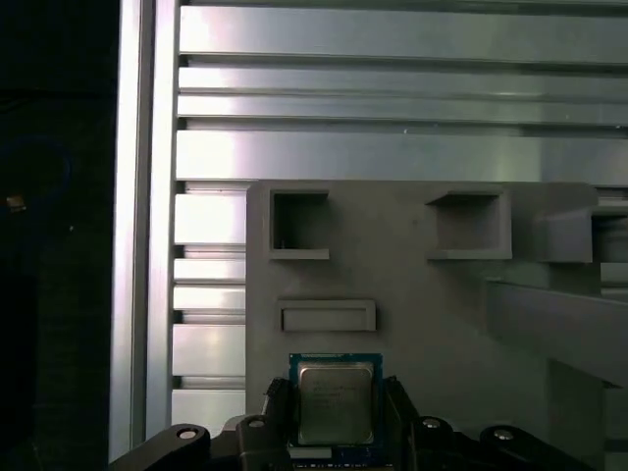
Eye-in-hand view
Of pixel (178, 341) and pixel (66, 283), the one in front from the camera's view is pixel (178, 341).
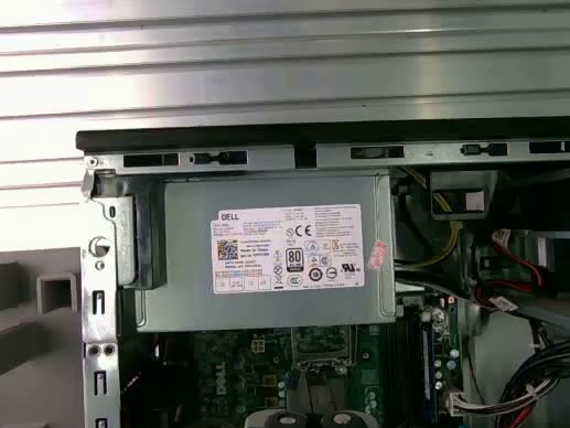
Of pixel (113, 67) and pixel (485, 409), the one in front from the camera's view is pixel (485, 409).
